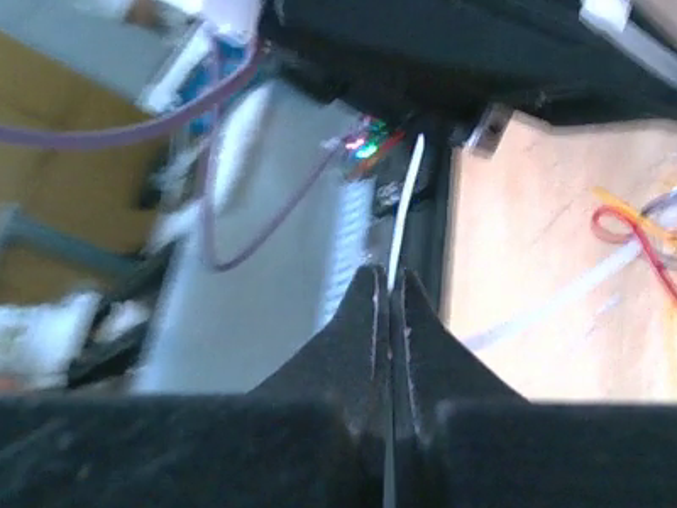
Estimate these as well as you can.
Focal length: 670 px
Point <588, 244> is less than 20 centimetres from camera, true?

no

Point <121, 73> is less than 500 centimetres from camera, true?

yes

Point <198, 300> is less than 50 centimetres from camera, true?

no

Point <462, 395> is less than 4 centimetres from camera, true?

no

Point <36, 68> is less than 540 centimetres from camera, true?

yes

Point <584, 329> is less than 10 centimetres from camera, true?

no

